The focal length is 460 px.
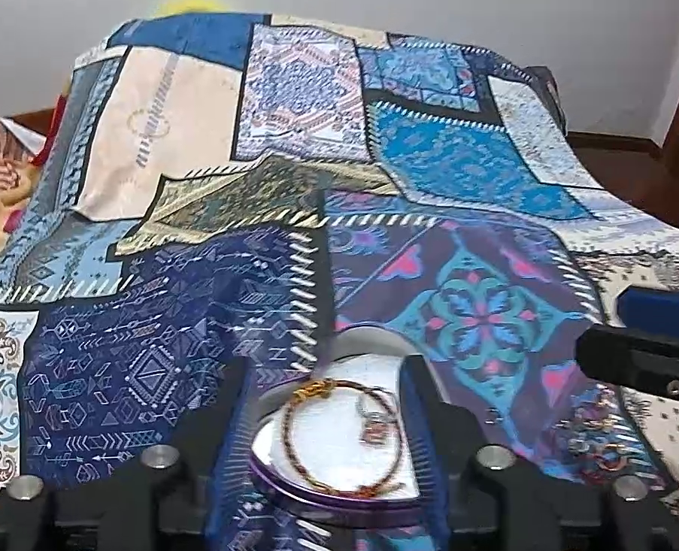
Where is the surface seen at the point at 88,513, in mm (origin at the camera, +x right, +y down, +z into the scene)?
(-43, 42, 63)

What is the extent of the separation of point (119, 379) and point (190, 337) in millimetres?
48

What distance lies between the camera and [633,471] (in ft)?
0.710

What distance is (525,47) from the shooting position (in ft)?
4.715

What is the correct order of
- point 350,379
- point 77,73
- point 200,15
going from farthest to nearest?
point 200,15, point 77,73, point 350,379

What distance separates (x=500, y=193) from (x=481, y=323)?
27.6 centimetres

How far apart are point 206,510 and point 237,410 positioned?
30 millimetres

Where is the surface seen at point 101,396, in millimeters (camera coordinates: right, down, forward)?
(-131, 68, 225)

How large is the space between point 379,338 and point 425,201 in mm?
189

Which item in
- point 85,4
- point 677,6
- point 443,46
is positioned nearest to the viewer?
point 443,46

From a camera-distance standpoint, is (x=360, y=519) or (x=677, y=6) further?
(x=677, y=6)

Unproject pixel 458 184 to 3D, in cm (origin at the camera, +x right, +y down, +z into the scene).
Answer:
(13.3, -10.1, 49.6)

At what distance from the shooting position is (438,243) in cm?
31.6

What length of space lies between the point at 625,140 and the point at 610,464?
2.147m

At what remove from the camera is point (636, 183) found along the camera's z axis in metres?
1.660

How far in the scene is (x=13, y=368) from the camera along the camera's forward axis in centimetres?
24.8

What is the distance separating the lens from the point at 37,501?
63mm

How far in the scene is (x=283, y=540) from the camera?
0.181m

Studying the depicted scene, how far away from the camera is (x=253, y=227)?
1.001 feet

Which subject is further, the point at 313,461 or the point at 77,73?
the point at 77,73

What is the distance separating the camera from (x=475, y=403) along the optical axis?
0.243 meters

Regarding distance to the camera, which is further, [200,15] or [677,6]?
[677,6]

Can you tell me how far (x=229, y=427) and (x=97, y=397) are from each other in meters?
0.181
